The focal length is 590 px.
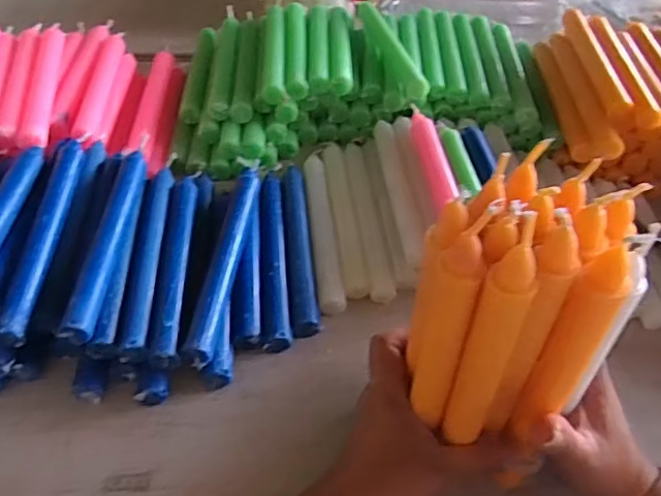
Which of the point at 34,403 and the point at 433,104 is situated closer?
the point at 34,403

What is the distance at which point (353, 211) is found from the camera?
0.56 meters

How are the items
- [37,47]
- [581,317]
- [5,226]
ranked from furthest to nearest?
[37,47], [5,226], [581,317]

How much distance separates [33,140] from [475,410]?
45.4 centimetres

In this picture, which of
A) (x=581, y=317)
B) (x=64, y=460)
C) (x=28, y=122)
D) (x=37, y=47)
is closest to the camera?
(x=581, y=317)

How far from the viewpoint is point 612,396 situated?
1.185 feet

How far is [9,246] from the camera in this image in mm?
457

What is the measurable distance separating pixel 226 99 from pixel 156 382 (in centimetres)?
31.6

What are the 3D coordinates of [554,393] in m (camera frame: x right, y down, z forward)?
(0.122, 0.079, 0.325)

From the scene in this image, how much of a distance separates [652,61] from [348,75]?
344 millimetres

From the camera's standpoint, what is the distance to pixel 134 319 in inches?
17.43

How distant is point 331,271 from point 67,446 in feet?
0.79

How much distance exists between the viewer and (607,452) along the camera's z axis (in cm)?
34.4

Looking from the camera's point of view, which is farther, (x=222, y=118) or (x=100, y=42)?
(x=100, y=42)

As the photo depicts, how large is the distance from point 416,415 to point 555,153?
38.2 centimetres

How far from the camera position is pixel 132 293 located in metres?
0.46

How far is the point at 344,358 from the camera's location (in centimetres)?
46.4

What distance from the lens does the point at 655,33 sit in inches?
27.25

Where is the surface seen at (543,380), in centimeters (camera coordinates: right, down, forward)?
(11.5, 7.2, 32.0)

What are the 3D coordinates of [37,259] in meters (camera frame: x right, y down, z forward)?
(-0.228, 0.009, 0.455)

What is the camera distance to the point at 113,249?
0.47 meters

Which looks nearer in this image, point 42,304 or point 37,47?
point 42,304

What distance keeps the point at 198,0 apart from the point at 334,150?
461 millimetres
